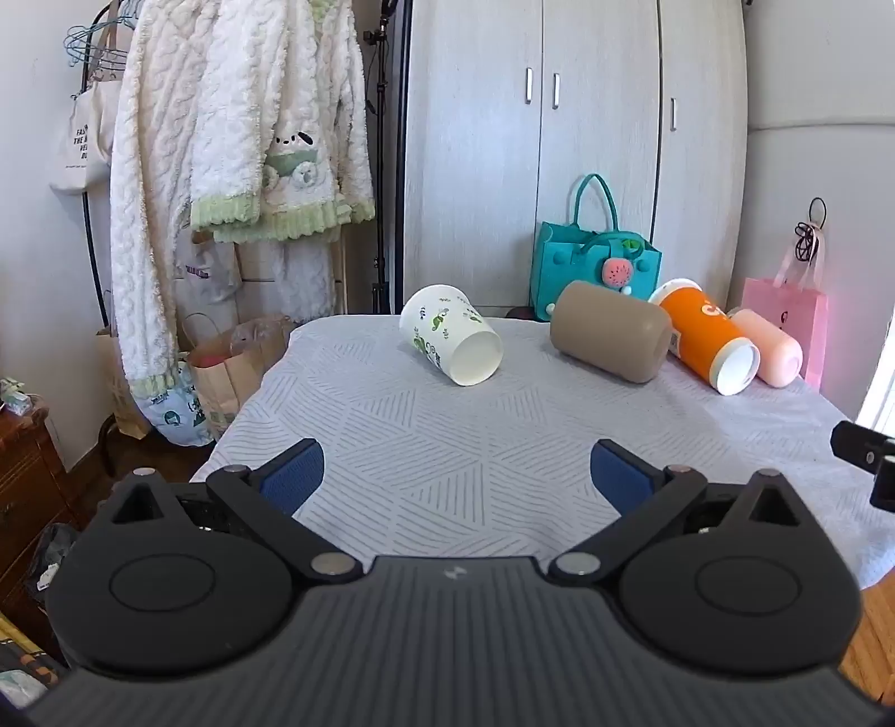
What depth direction, closer to the camera or farther from it, takes the white paper cup located at (439, 321) to the brown paper bag located at (132, 423)? Format: JSON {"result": "farther"}
Relative to the white paper cup located at (439, 321), is the orange cup located at (706, 339) on the left or the right in the image? Format: JSON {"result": "right"}
Does the brown paper bag located at (132, 423) need to move down or up in the image so that it reaches the teal bag located at (616, 258)? Format: JSON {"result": "up"}
right or left: where does the teal bag located at (616, 258) have to go to get to the brown paper bag located at (132, 423)? Format: JSON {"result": "left"}
